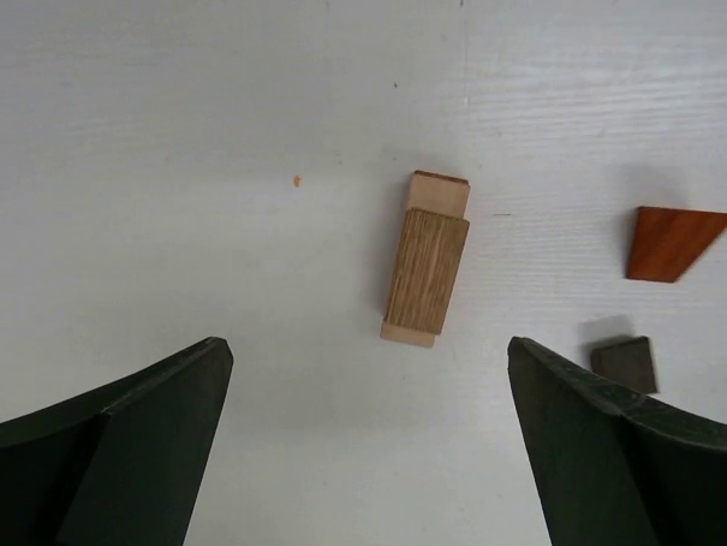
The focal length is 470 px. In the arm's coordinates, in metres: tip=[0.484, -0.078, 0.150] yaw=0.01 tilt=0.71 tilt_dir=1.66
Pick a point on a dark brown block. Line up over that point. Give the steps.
Dark brown block: at (673, 237)
Going straight down, the gripper lands at: (386, 293)
Gap right in the picture ~ 0.144 m
Gap up in the picture ~ 0.027 m
Picture right, in the arm's axes = (cos(yaw), sin(yaw)) = (cos(0.01), sin(0.01)) = (1.000, 0.010)
Picture up, in the arm's axes = (-sin(yaw), cos(yaw)) = (-0.010, 1.000)
Move = gap right * picture right + gap up * picture up = 0.144 * (1.000, 0.010) + 0.027 * (-0.010, 1.000) = (0.144, 0.028) m
New position = tip + move = (0.484, -0.078) + (0.144, 0.028) = (0.628, -0.050) m
Length of the move = sqrt(0.144**2 + 0.028**2) = 0.147 m
Lined up already (within 0.02 m)? 0.147 >= 0.02, so no
